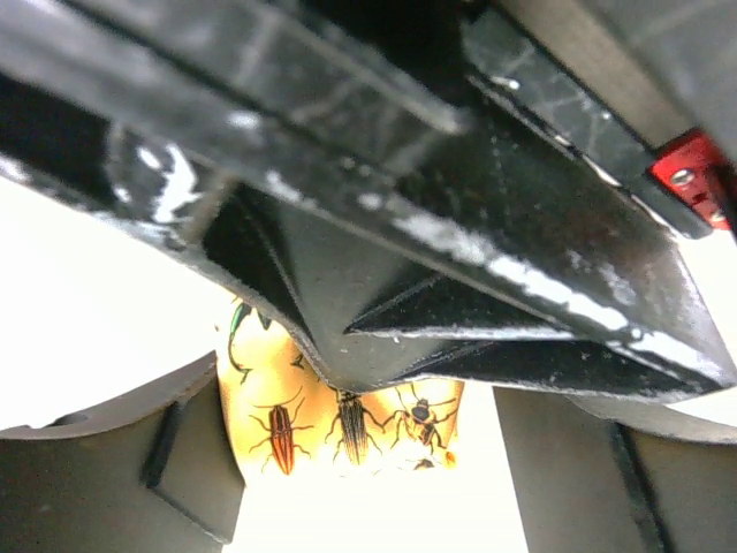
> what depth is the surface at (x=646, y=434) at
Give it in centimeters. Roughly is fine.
roughly 6 centimeters
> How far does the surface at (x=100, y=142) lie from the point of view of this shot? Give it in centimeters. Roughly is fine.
roughly 3 centimeters
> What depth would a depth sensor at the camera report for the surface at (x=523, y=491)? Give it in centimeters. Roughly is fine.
roughly 11 centimeters
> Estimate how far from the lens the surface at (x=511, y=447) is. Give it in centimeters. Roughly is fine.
roughly 12 centimeters
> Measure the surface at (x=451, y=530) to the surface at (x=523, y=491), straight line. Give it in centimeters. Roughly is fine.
roughly 8 centimeters
